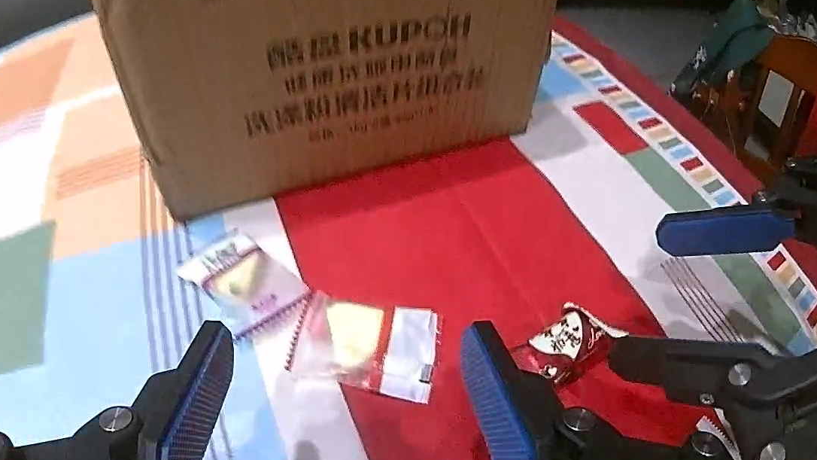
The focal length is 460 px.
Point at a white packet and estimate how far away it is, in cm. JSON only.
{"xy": [253, 289], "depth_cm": 20.9}
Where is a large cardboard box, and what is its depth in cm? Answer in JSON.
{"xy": [316, 31], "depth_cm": 19.3}
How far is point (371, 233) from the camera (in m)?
0.24
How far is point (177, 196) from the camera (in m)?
0.24
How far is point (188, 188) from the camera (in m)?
0.23
